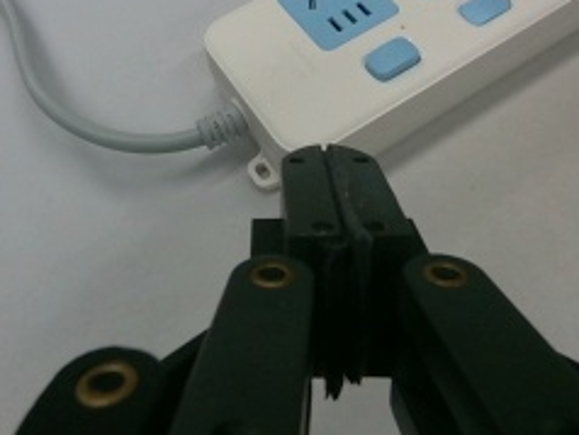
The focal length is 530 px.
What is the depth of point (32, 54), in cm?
23.9
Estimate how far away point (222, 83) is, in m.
0.20
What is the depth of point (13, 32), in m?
0.23
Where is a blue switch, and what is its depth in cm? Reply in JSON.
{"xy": [395, 57], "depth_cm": 18.1}
